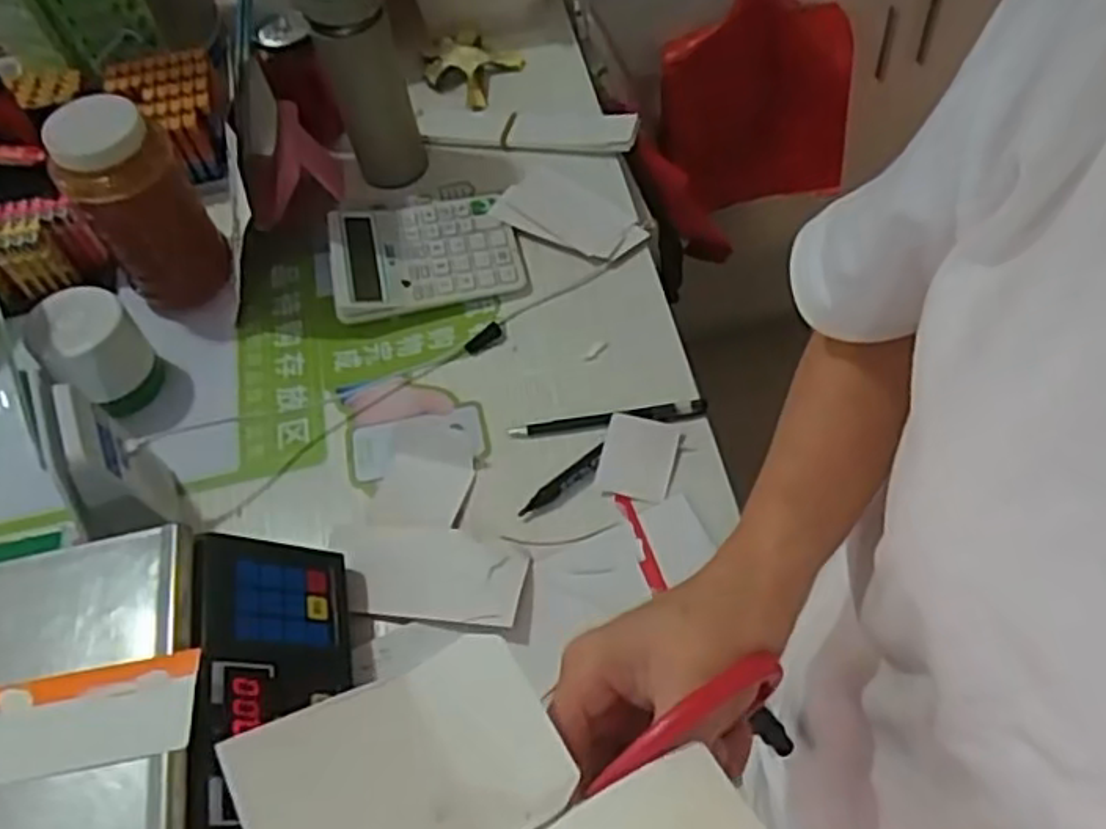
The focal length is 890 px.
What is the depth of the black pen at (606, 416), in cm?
70.1
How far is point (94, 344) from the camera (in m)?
0.69
